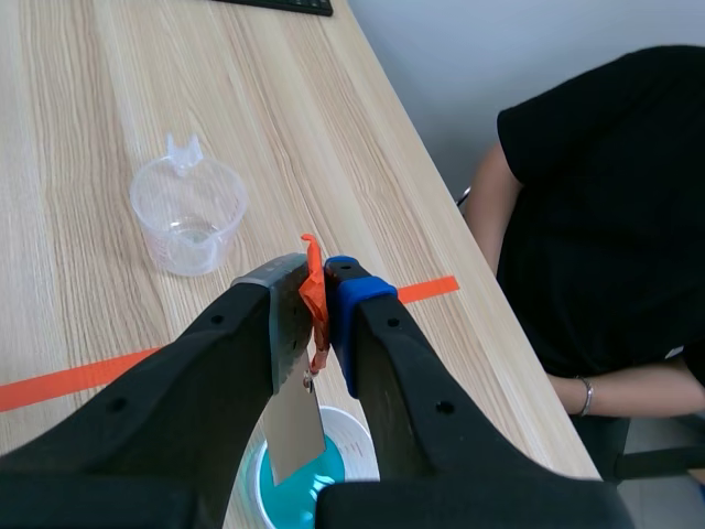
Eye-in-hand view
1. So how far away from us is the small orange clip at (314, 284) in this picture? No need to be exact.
Depth: 0.12 m.
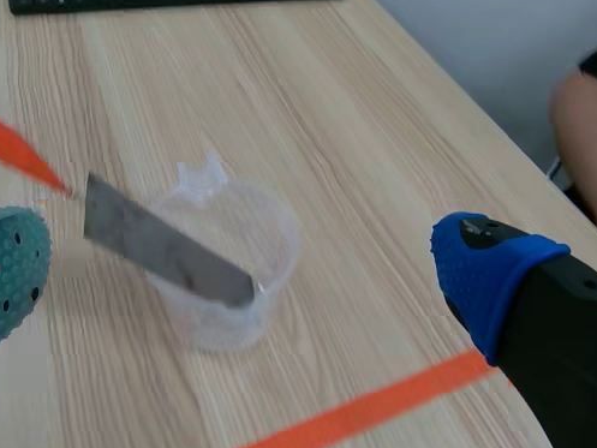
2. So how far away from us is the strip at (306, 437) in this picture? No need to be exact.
Depth: 0.29 m.
